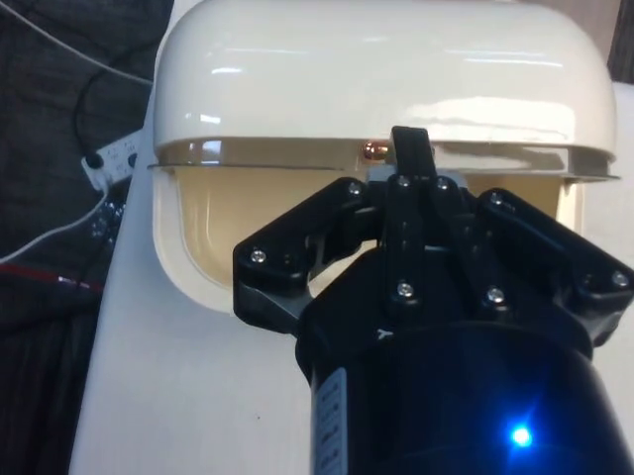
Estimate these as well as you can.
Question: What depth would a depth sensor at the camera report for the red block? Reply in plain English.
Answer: I can't find the red block in this picture.

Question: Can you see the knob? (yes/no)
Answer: yes

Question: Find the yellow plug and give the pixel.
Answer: I can't answer that: there isn't a yellow plug in the photo.

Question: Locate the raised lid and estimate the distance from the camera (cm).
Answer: (377,70), 38.2 centimetres

